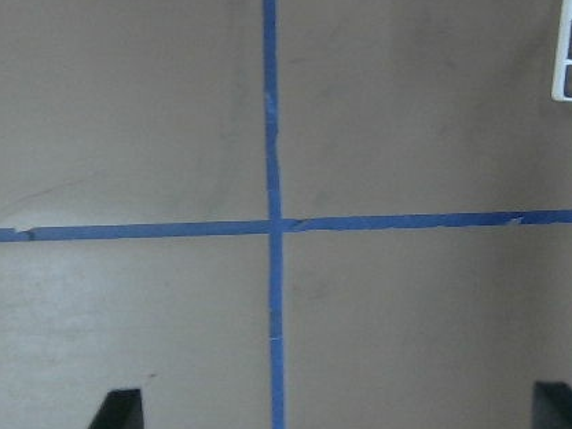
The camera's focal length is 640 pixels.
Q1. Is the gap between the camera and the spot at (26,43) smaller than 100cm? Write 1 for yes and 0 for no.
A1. 1

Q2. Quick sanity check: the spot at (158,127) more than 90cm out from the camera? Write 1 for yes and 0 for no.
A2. 0

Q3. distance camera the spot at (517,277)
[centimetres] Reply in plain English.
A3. The spot at (517,277) appears at a camera distance of 48.1cm.

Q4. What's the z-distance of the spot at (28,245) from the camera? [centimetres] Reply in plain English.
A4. In this image, the depth of the spot at (28,245) is roughly 47.2cm.

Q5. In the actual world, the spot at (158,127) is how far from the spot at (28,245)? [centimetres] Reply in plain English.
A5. The actual distance between the spot at (158,127) and the spot at (28,245) is close to 13.0cm.

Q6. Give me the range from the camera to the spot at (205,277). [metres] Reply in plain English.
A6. The spot at (205,277) appears at a camera distance of 0.477m.

